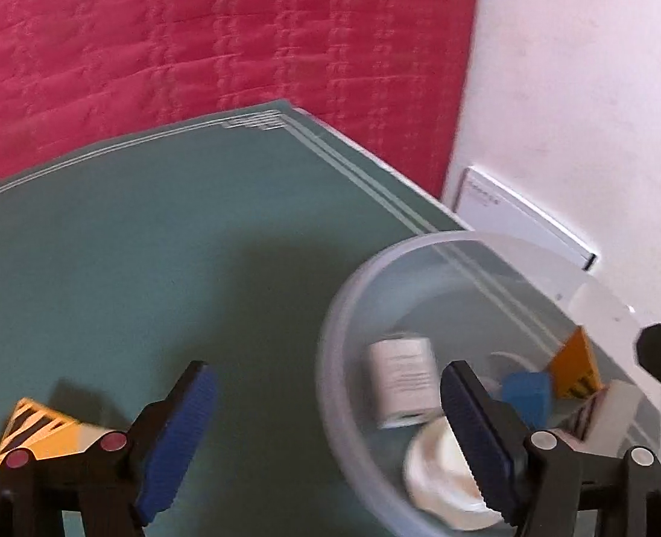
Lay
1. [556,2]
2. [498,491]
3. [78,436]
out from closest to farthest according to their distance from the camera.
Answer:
[498,491], [78,436], [556,2]

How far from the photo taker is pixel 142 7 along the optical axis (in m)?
0.327

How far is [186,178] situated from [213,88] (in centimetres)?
20.9

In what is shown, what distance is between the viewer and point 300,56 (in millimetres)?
483

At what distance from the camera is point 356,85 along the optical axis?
559 mm

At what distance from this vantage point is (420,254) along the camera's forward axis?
0.211 m

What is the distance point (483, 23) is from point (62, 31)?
735 millimetres

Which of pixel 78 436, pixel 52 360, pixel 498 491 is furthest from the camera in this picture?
pixel 52 360

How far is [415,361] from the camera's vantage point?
165 mm

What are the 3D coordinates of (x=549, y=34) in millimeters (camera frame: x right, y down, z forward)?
(412, -437, 504)

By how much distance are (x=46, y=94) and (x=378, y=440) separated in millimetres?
498

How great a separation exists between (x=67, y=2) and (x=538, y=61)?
30.41 inches

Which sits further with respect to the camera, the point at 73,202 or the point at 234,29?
the point at 234,29

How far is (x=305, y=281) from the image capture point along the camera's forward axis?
232 millimetres

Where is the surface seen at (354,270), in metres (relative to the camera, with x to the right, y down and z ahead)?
(0.016, 0.001, 0.242)

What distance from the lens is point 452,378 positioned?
3.76 inches

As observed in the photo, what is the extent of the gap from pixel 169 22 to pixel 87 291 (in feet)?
1.173

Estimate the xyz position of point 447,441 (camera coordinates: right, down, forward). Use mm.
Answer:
(49, 73, 138)

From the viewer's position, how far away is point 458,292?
22.7 centimetres

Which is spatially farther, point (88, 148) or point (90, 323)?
point (88, 148)

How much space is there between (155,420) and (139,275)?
173 millimetres

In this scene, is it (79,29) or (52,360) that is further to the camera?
(79,29)

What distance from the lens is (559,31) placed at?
486mm
